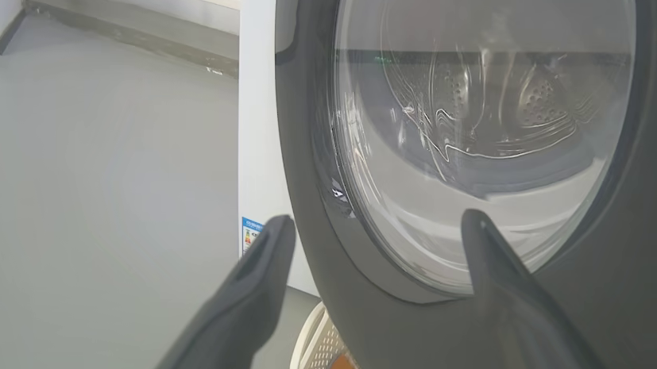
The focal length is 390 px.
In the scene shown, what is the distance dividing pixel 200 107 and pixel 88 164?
36.5 cm

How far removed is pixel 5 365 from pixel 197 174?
473mm

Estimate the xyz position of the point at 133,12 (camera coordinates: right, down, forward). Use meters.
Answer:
(-0.695, -0.620, 1.502)

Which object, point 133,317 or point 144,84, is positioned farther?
point 144,84

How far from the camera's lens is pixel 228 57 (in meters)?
1.349

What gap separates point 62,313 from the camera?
61.8cm

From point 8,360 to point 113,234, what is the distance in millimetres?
248

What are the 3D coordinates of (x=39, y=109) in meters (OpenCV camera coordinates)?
(-0.714, -0.188, 1.071)

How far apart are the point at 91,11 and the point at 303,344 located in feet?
4.892

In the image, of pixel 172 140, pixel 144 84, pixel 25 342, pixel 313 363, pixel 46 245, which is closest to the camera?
pixel 313 363

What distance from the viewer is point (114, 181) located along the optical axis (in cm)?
87.6

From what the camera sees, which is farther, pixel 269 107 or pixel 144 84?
pixel 144 84

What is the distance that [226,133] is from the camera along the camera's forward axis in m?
1.093

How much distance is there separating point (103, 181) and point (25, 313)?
0.323 meters

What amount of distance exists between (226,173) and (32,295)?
41.7cm

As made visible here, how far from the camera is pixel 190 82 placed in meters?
1.317

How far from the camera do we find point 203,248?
74.8 cm

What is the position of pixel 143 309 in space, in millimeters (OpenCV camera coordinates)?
(-275, 189, 635)

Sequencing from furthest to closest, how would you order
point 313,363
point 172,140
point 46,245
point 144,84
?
point 144,84 > point 172,140 > point 46,245 > point 313,363

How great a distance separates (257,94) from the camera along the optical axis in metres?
0.506

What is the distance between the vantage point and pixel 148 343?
1.931 ft

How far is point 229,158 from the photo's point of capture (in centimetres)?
100.0

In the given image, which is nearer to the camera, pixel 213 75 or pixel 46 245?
pixel 46 245
